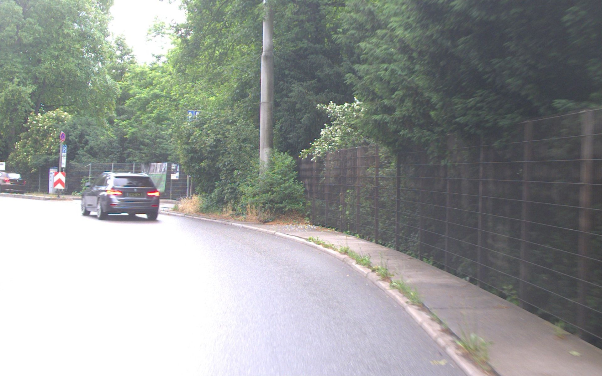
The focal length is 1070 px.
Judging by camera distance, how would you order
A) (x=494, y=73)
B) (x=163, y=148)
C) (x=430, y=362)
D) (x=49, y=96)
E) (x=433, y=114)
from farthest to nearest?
1. (x=49, y=96)
2. (x=163, y=148)
3. (x=433, y=114)
4. (x=494, y=73)
5. (x=430, y=362)

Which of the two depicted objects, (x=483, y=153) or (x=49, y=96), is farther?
(x=49, y=96)

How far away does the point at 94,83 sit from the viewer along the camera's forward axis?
7176 centimetres

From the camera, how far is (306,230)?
83.1ft

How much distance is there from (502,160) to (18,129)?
196 feet

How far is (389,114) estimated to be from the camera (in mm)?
17631

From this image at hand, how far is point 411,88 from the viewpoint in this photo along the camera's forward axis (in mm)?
14922

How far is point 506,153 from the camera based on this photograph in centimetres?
1327

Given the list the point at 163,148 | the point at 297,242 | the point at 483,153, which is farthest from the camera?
the point at 163,148

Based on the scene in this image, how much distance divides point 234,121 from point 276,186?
18.9 feet

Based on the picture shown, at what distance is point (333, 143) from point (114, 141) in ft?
126

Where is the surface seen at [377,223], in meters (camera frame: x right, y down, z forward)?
(1.80, 0.89, 24.59)

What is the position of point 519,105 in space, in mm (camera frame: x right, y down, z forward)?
(2396, -846, 11669)

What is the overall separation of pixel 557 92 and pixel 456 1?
135 centimetres

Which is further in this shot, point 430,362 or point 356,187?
point 356,187

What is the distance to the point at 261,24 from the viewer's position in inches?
1334

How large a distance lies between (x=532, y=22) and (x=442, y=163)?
6411 mm

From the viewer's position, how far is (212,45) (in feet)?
133

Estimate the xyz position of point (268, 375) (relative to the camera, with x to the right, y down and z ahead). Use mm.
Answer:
(-231, 1431, 8065)

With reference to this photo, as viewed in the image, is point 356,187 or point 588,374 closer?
point 588,374

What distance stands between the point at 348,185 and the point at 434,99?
10138mm

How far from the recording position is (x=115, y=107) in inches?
2970

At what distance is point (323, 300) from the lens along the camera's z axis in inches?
503
